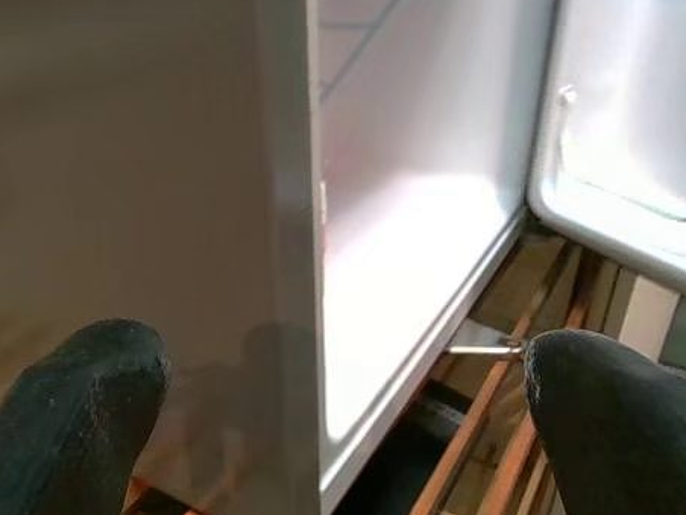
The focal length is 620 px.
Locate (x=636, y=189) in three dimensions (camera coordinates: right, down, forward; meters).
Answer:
(0.211, -0.048, 0.468)

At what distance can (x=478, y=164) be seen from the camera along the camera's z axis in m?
0.548

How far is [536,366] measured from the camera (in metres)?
0.102

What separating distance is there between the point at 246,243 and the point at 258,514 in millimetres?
142

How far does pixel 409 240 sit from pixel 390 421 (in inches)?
6.83

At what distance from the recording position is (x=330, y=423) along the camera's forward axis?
0.302 m

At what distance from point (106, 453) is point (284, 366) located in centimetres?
15.6

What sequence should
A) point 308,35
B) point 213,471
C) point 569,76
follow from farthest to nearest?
point 569,76
point 213,471
point 308,35

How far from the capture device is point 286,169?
189mm

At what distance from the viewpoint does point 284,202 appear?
0.194 meters

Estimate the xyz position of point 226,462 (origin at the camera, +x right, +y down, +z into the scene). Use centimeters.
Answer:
(-5.2, 9.2, 27.0)

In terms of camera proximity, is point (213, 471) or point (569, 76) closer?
point (213, 471)

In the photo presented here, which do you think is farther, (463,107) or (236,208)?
(463,107)

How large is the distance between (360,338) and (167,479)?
137mm

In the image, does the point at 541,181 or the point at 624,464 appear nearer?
the point at 624,464

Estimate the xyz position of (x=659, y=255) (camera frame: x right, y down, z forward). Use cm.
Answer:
(21.2, 0.0, 43.5)

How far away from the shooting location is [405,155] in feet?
1.864

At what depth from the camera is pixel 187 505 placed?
30.9 cm

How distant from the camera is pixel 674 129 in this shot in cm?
44.7

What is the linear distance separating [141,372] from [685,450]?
6.7 centimetres

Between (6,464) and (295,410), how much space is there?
0.186m

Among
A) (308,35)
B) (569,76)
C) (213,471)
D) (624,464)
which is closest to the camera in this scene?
(624,464)

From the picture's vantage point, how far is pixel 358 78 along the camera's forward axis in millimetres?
550
